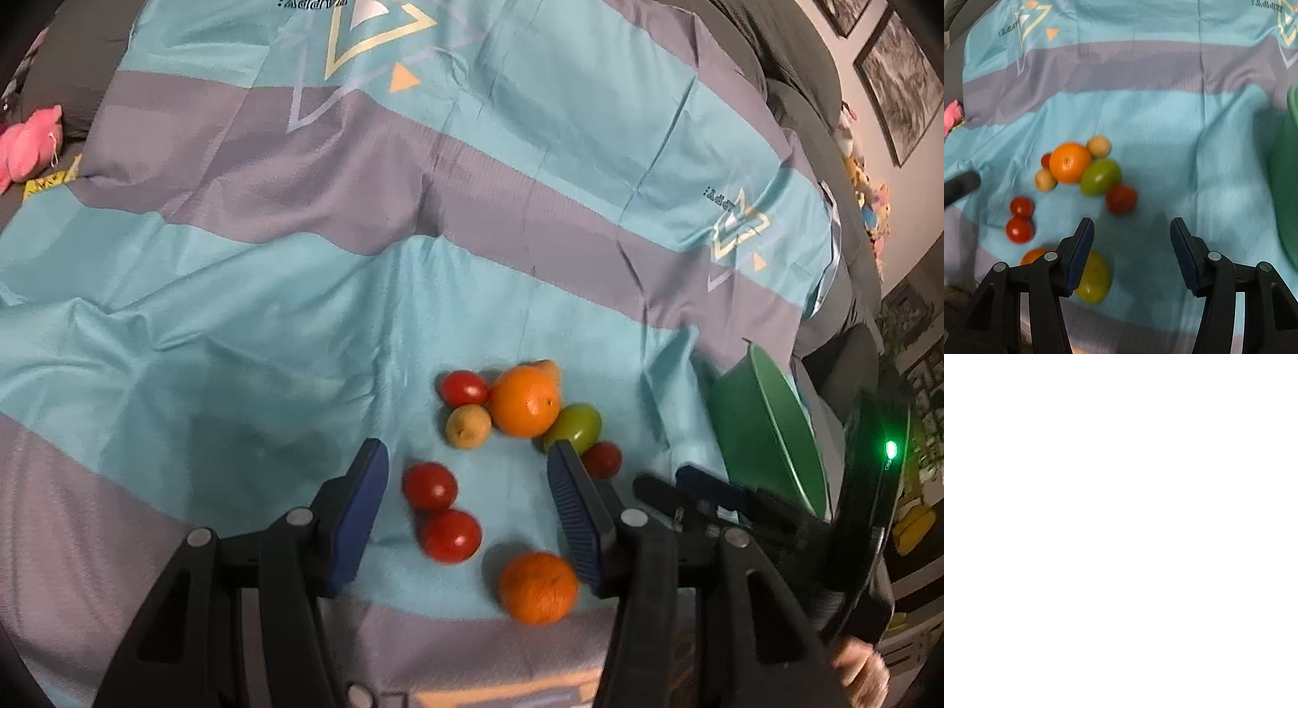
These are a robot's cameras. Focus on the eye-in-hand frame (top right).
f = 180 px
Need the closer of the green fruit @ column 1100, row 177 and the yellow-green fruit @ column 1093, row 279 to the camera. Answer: The yellow-green fruit.
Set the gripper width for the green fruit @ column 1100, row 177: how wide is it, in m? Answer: 0.027 meters.
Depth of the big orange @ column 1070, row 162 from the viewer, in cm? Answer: 16.8 centimeters.
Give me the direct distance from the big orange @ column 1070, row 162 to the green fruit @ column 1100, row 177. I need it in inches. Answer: 1.4 inches.
